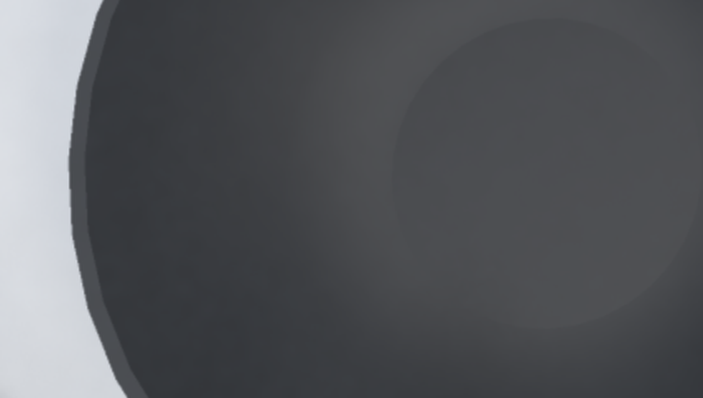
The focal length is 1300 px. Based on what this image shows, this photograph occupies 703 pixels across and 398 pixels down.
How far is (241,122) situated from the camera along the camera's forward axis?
0.800 feet

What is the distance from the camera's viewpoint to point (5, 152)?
0.28m

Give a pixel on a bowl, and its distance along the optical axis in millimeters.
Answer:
[532,138], 240 millimeters

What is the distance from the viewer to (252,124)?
245 mm

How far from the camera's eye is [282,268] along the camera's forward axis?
0.24 metres

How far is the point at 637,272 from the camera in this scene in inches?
9.05

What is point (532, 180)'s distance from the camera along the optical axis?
9.39 inches

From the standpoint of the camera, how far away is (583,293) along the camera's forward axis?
9.16 inches
